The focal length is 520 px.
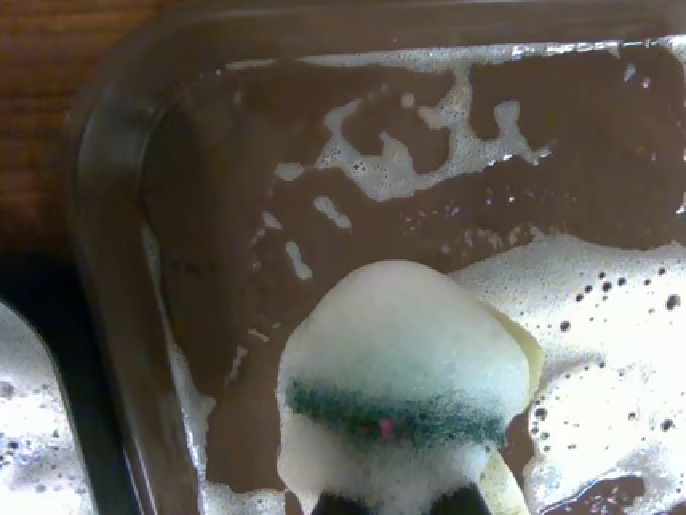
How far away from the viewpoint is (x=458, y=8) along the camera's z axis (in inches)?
5.30

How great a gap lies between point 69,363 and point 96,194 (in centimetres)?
4.3

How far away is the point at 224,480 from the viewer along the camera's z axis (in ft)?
0.58

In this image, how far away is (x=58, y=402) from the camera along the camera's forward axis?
0.545 ft

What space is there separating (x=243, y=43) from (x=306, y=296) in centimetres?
7.1

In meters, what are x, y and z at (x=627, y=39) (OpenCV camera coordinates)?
(0.081, -0.062, 0.139)

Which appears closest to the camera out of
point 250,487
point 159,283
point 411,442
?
point 411,442

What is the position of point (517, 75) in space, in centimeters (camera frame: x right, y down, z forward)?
(4.9, -5.1, 14.2)

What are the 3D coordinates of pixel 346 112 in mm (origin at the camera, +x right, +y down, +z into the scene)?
(1, -40, 145)

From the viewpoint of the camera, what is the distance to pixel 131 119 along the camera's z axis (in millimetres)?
140

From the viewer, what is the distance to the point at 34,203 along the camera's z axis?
0.15m

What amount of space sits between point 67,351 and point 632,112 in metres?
0.16

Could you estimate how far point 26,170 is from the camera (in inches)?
5.91

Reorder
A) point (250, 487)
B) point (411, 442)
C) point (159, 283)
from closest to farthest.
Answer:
point (411, 442)
point (159, 283)
point (250, 487)

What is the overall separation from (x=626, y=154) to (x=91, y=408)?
162 millimetres

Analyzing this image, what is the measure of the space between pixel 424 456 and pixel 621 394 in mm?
125

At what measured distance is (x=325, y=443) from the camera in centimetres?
8.5

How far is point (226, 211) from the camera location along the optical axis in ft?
0.50

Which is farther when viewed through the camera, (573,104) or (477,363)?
(573,104)

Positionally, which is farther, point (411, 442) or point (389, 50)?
point (389, 50)

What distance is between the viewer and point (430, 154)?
14.8 cm

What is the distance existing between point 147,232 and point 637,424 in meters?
0.17
